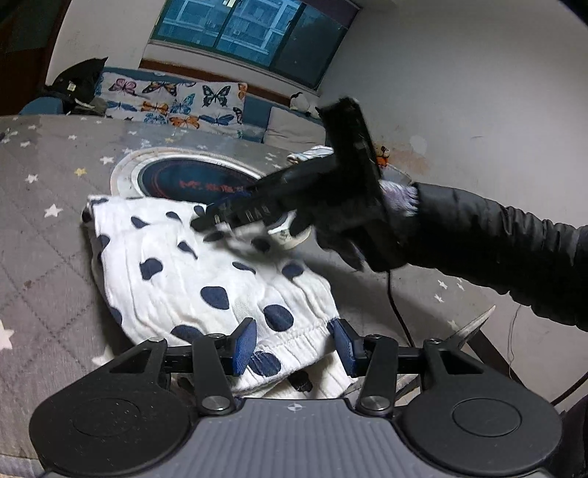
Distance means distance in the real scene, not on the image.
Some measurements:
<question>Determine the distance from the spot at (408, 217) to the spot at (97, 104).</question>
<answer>It comes to 170.0 cm.</answer>
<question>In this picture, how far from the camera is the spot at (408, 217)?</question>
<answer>Close to 24.6 cm.</answer>
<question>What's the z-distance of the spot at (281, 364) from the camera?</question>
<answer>The depth is 14.4 cm.</answer>
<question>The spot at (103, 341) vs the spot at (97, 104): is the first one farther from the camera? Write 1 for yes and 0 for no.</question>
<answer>0</answer>
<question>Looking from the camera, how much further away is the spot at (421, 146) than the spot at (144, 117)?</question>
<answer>Just about 56.5 cm.</answer>
